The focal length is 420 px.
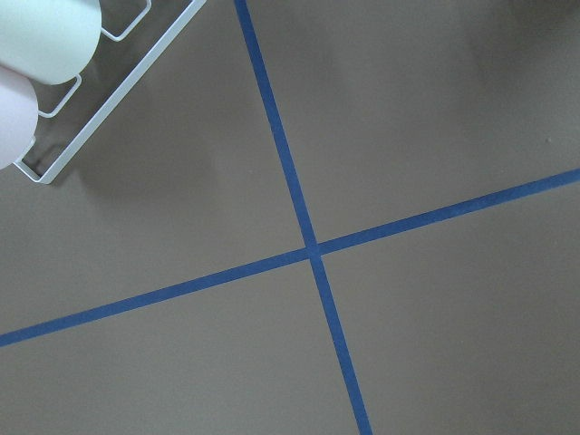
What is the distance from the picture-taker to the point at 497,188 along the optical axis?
0.340 metres

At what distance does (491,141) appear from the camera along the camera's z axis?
13.41 inches

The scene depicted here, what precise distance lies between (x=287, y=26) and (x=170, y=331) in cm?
27.6

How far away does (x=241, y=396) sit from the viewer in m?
0.353

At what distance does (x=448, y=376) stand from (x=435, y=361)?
0.016 m

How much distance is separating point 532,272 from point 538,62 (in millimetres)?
170

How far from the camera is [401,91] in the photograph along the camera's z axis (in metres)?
0.346

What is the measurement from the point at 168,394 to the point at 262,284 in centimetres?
12.4

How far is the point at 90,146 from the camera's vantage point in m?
0.366

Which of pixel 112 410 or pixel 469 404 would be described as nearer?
pixel 469 404

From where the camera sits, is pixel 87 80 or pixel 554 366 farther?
pixel 87 80

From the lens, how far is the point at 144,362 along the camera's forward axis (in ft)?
1.180

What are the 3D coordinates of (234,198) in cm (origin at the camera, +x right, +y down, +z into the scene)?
(-4.7, -1.9, 35.6)

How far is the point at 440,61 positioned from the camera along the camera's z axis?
0.344m

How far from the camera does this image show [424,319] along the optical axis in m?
0.343

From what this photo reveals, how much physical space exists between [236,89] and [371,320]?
0.223 m

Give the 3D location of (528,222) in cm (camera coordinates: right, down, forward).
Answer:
(19.1, 0.2, 33.7)

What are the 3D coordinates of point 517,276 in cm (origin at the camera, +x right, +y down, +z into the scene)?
(18.2, 4.6, 33.8)

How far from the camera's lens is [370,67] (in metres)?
0.349

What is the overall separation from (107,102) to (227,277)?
0.177 meters

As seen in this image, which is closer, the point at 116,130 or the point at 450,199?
the point at 450,199
